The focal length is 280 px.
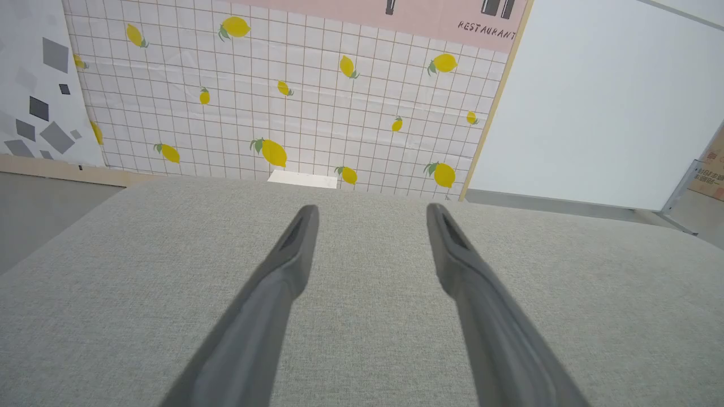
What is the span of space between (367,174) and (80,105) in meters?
0.91

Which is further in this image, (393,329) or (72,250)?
(72,250)

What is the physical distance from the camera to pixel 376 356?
212 millimetres

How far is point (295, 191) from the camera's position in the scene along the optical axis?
0.43 m

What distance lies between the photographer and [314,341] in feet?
0.71

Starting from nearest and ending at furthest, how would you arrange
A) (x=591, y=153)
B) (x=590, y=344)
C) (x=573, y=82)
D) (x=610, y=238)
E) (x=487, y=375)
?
(x=487, y=375) < (x=590, y=344) < (x=610, y=238) < (x=573, y=82) < (x=591, y=153)

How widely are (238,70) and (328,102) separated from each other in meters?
0.27

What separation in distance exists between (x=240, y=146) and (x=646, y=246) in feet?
3.29

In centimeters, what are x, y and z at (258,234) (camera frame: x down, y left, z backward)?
(4.6, 11.6, -32.0)

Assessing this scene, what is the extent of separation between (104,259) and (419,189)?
0.87m

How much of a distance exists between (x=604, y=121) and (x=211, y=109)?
4.703ft

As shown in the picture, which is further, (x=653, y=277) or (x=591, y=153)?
(x=591, y=153)

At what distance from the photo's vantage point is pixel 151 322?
214mm

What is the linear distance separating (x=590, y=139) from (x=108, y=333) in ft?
4.83

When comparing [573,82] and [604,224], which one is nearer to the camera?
[604,224]

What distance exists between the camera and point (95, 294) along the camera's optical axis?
0.754 ft

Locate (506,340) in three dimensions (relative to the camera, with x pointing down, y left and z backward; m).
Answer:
(0.037, -0.037, -0.069)

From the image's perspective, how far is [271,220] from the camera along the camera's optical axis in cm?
34.6

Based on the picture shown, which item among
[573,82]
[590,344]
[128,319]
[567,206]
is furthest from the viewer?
[567,206]

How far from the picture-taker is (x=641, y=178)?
1193mm

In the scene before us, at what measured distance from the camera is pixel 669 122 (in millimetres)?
1067

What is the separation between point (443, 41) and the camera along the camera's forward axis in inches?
30.47

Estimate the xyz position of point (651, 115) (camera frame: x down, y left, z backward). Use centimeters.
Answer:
(-31.3, -116.3, -105.1)
